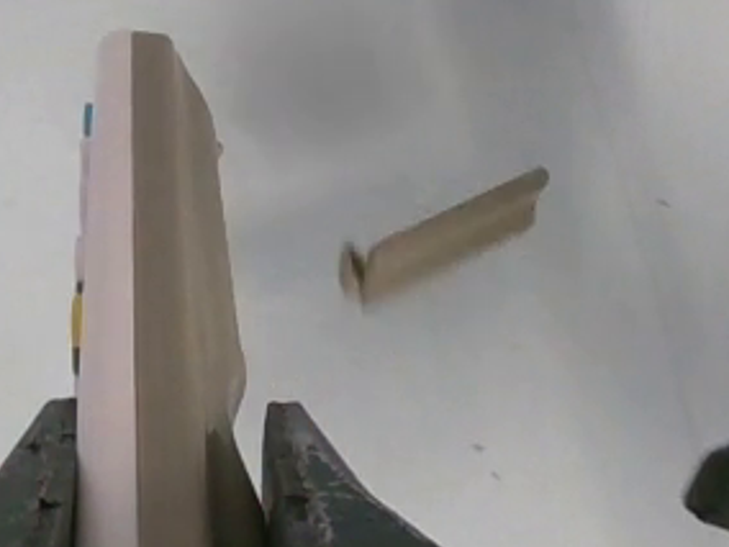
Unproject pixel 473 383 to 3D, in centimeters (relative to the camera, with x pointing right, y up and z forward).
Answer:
(3.1, -3.3, 34.2)

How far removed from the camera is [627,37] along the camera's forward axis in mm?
356

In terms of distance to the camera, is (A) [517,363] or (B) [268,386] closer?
(B) [268,386]

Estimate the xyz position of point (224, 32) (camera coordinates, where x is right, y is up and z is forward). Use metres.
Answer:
(-0.038, 0.065, 0.295)

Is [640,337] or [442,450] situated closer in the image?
[442,450]

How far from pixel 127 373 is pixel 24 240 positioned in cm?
16.3

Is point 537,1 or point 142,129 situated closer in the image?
point 142,129

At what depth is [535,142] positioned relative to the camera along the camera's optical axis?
344mm

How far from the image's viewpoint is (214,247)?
6.23 inches

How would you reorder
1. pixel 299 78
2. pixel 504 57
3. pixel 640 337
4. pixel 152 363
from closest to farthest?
pixel 152 363 < pixel 299 78 < pixel 504 57 < pixel 640 337

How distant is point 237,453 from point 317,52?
0.649 ft

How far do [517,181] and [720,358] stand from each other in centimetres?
10.0

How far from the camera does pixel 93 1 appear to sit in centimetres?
27.8

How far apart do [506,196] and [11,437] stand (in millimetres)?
161

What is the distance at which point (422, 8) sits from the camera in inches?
12.65

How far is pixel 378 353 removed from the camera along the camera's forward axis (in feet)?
1.069

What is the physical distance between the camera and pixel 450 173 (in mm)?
331

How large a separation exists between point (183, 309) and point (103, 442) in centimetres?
2.5

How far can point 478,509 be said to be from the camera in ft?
1.140

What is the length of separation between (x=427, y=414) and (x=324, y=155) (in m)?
0.084

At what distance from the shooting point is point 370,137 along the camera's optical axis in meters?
0.318

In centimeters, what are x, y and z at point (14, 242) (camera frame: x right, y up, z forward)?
(-9.0, 0.8, 27.4)

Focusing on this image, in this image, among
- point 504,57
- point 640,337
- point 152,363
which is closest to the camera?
point 152,363
